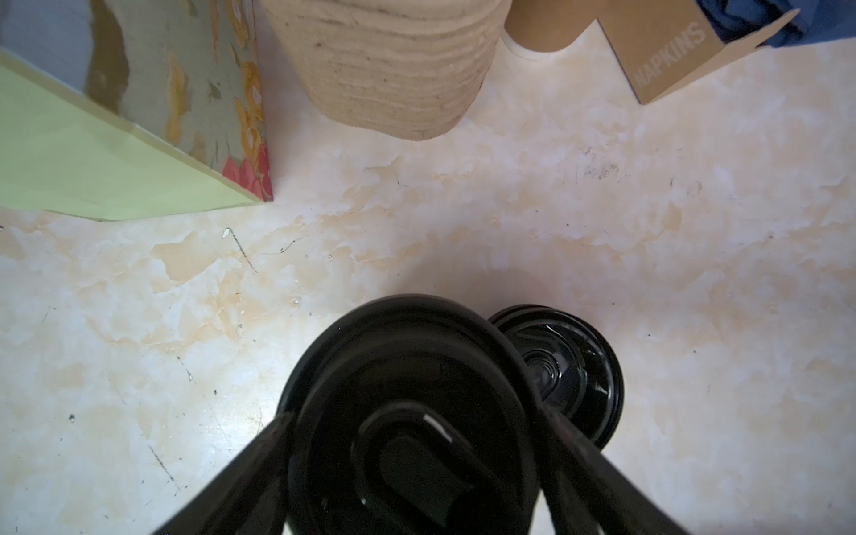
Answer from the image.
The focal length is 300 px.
### Would rotating the camera to the right push the loose black lid further from the centre of view?
no

### To set a sponge in the same half of the image as the loose black lid, should the robot put it in the left or right half?
right

